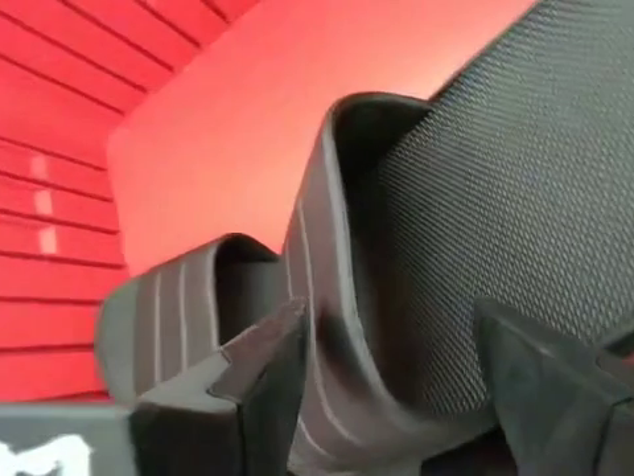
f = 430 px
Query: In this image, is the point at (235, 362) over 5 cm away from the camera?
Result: Yes.
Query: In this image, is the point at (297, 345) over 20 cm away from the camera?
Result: No.
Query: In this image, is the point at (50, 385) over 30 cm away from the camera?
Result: No.
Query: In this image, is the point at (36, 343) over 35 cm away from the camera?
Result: No.
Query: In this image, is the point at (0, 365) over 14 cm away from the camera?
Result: Yes.
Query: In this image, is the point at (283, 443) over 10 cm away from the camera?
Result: No.
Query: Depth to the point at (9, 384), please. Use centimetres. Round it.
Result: 19 cm.
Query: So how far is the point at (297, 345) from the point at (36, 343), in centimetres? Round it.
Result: 18 cm.
